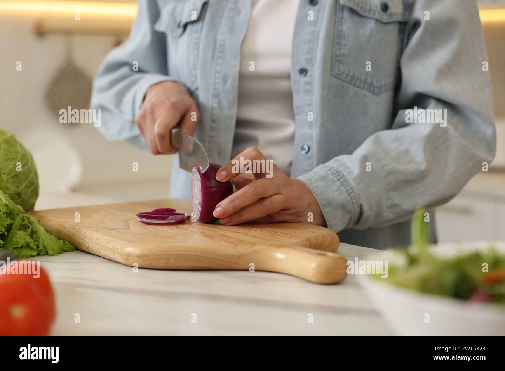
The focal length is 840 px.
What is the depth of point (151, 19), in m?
1.323
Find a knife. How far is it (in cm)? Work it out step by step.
Position in the image: (188, 150)
Opposite edges: (172, 129), (204, 171)
Apparent size = sqrt((204 - 172)^2 + (171 - 129)^2) = 53 px
Real size: about 6.8 cm
Distance from the camera = focal length * real size / apparent size = 840 * 6.8 / 53 = 107.8 cm
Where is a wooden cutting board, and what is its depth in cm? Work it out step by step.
Position in the image: (197, 242)
Opposite edges: (33, 214), (343, 259)
Apparent size = sqrt((343 - 33)^2 + (259 - 214)^2) = 313 px
Real size: about 34.2 cm
Distance from the camera = focal length * real size / apparent size = 840 * 34.2 / 313 = 91.8 cm
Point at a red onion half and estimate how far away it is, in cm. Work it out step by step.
Position in the image: (207, 192)
Opposite edges: (204, 222), (210, 164)
Apparent size = sqrt((210 - 204)^2 + (222 - 164)^2) = 58 px
Real size: about 7.0 cm
Distance from the camera = focal length * real size / apparent size = 840 * 7.0 / 58 = 101.4 cm
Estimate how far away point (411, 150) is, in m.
1.074
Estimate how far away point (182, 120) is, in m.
1.160
